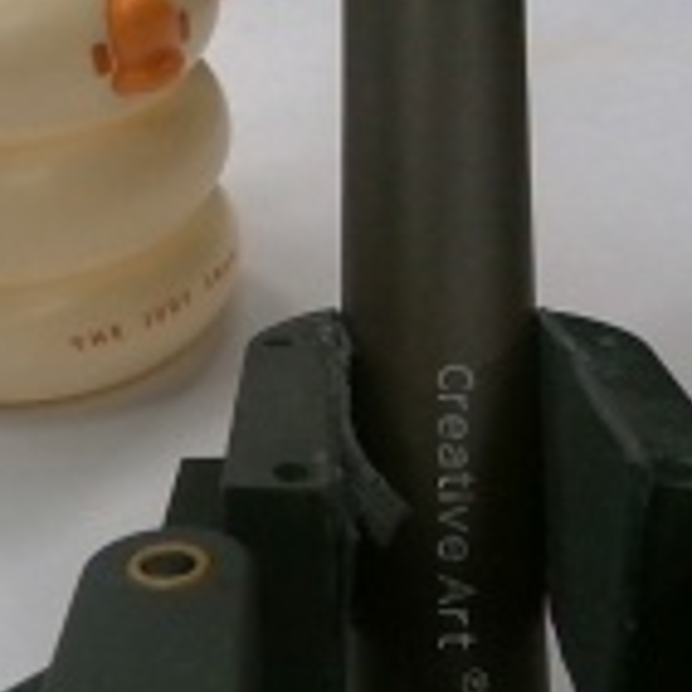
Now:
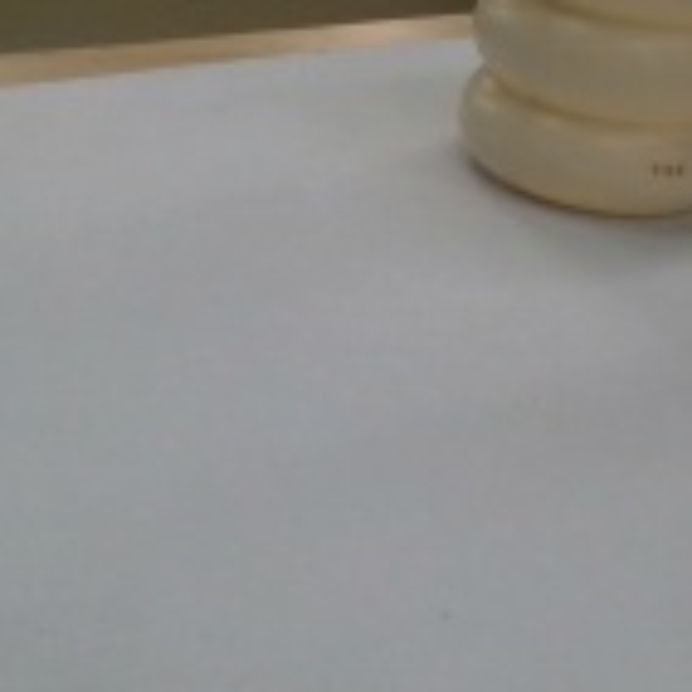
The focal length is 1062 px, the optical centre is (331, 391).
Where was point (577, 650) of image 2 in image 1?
out of view
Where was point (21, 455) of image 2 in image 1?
out of view
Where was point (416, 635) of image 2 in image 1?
out of view
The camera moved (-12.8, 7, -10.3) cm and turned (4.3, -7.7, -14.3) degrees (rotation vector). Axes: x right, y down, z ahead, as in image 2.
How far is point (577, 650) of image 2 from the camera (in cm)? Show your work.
In image 1: out of view, so can't triangulate
Depth: about 19.6 cm
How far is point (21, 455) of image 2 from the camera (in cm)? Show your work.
In image 1: out of view, so can't triangulate
Depth: about 22.7 cm
